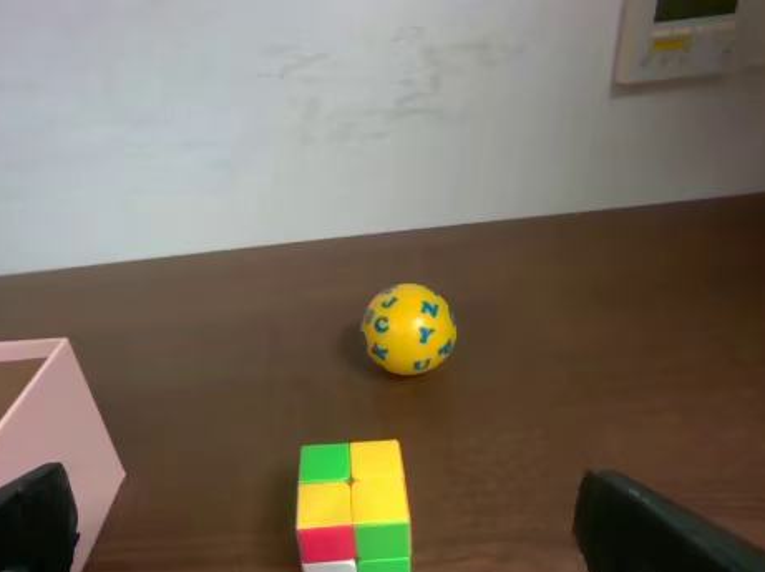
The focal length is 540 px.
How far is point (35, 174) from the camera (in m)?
0.577
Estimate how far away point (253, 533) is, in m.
0.289
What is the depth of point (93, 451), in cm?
29.8
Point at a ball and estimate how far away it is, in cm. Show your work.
Pixel: (409, 320)
Edges: (362, 329), (455, 329)
Apparent size = 455 - 362 = 93 px
True size: about 6.3 cm
Depth = focal length * true size / apparent size = 540 * 6.3 / 93 = 36.6 cm
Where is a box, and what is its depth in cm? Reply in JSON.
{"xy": [22, 428], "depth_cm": 23.8}
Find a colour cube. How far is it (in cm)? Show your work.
Pixel: (354, 513)
Edges: (297, 520), (408, 513)
Apparent size = sqrt((408 - 297)^2 + (520 - 513)^2) = 111 px
True size: about 4.8 cm
Depth = focal length * true size / apparent size = 540 * 4.8 / 111 = 23.4 cm
